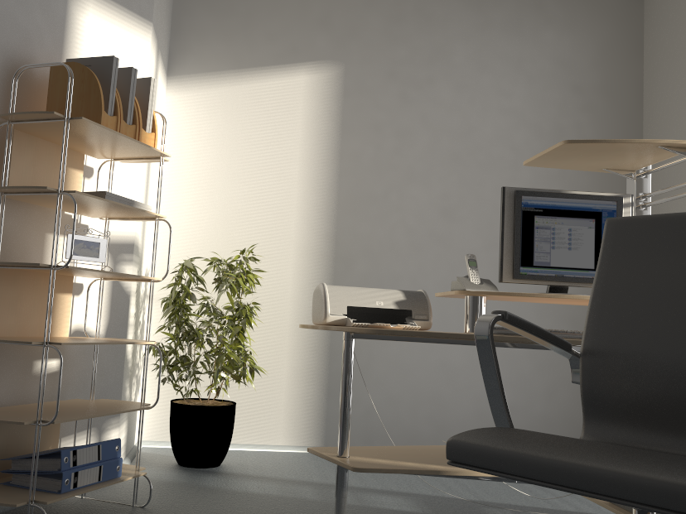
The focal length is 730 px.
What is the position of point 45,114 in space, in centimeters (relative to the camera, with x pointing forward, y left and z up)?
(238, 97, 47)

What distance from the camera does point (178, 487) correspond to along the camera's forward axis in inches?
125

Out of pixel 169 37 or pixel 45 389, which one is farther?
pixel 169 37

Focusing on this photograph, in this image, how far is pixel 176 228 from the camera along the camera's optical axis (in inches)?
167

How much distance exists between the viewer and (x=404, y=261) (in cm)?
443

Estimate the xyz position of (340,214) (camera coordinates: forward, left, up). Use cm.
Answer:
(439, 2, 25)

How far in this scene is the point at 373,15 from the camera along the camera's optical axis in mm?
4525

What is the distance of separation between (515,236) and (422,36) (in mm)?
2152

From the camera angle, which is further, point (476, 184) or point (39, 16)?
point (476, 184)

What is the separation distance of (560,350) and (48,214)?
6.71 ft

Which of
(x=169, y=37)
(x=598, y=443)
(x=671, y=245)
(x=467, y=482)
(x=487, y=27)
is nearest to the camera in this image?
(x=598, y=443)

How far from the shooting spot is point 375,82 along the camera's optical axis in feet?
14.7

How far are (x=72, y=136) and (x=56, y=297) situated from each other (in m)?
0.63

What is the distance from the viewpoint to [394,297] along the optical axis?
2811 mm

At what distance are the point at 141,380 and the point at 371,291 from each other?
6.07 feet

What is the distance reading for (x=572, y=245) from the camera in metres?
2.86

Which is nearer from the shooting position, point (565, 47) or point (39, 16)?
point (39, 16)

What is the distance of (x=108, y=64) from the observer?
2.67 metres

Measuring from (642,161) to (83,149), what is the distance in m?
2.24

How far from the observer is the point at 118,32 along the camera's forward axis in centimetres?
326

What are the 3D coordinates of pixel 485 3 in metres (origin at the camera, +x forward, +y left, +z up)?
(4.64, -0.90, 1.60)

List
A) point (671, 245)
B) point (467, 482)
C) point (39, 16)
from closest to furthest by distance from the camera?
point (671, 245), point (39, 16), point (467, 482)

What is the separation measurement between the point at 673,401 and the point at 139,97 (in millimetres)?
2210
